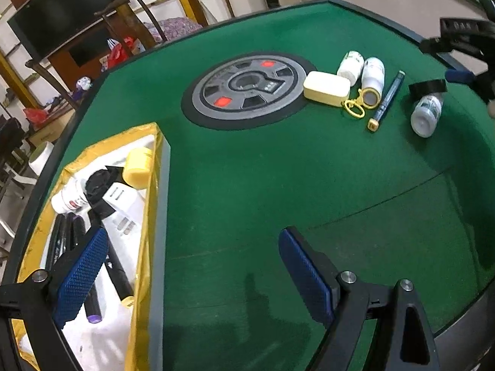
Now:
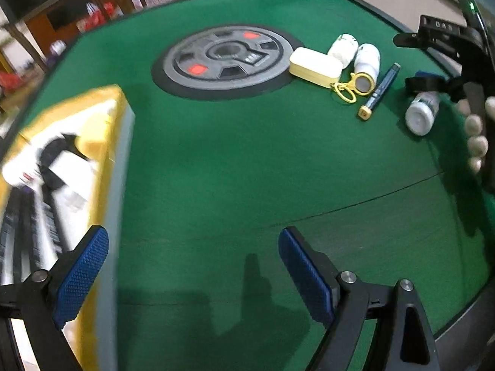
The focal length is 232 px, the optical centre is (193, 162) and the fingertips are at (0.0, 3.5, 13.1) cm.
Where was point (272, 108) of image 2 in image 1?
[291, 131]
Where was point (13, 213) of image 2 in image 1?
[62, 238]
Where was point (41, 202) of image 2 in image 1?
[88, 226]
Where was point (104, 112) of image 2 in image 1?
[143, 145]
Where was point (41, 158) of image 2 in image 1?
[86, 188]
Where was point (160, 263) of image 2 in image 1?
[203, 271]
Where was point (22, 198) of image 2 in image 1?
[70, 224]
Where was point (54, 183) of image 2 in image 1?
[103, 210]
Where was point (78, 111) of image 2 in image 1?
[120, 146]
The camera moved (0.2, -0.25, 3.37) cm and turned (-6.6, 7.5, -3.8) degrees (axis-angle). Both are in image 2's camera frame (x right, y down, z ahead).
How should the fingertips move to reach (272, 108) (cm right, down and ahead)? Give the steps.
Match in image 1: (291, 131)
Lens distortion: too large to triangulate
Depth ≈ 22.3 cm
Right of the camera ≈ 8.2 cm
Down from the camera ≈ -5.5 cm
Offset = (right, down, depth) - fingertips = (8.2, -5.5, 22.3) - (0.0, 3.5, 13.1) = (8.2, -9.0, 9.2) cm
Between the fingers? no
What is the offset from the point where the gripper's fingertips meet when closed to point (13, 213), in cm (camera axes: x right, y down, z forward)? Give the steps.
Match in image 1: (62, 238)
Lens distortion: too large to triangulate
Depth ≈ 20.5 cm
Right of the camera ≈ -20.9 cm
Down from the camera ≈ 5.9 cm
Offset = (right, down, depth) - fingertips = (-20.9, 5.9, 20.5) - (0.0, 3.5, 13.1) = (-20.9, 2.4, 7.4) cm
Between the fingers? no
